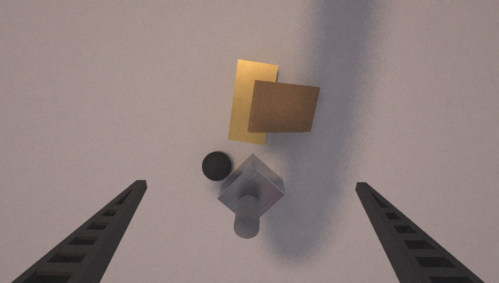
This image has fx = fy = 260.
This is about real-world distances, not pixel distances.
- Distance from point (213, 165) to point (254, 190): 6 cm
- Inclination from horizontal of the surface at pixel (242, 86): 0°
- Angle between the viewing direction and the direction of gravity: 17°
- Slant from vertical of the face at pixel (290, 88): 57°
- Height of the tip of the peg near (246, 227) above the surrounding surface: 5 cm
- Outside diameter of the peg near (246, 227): 3 cm
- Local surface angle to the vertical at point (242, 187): 90°
